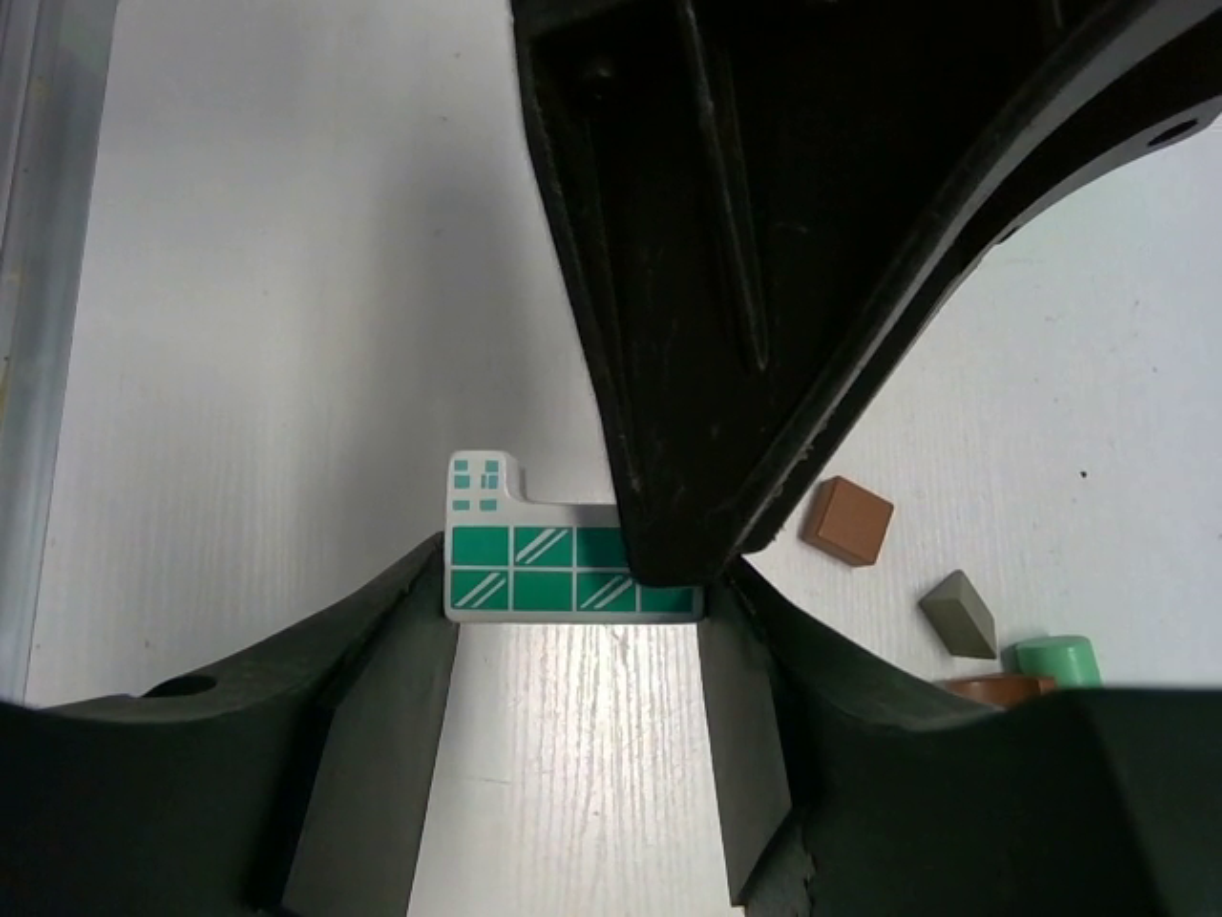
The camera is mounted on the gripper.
What's the minimum gripper opening that fits around the brown cube at (850, 516)?
Around 3.2cm, I'd say.
Estimate how far from the lens the brown cube at (850, 516) is.
31.7cm or so.
